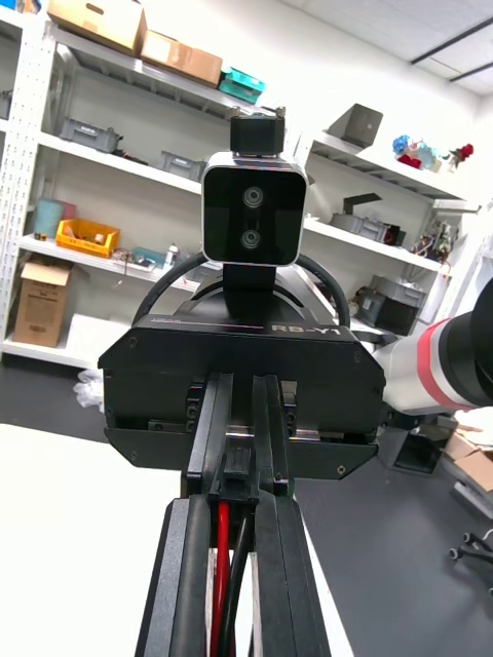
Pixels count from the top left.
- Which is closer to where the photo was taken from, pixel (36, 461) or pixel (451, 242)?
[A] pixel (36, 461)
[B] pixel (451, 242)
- [A] pixel (36, 461)
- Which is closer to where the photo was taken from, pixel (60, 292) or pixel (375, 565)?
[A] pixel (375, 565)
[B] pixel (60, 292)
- [A] pixel (375, 565)
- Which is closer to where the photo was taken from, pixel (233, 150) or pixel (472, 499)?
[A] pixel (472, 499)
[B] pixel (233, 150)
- [B] pixel (233, 150)
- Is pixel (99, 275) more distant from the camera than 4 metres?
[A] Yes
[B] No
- [B] No
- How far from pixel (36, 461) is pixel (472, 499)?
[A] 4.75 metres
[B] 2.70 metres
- [B] 2.70 metres
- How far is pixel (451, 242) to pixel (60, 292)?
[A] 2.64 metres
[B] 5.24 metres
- [A] 2.64 metres
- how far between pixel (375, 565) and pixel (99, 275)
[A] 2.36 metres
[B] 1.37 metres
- [A] 2.36 metres
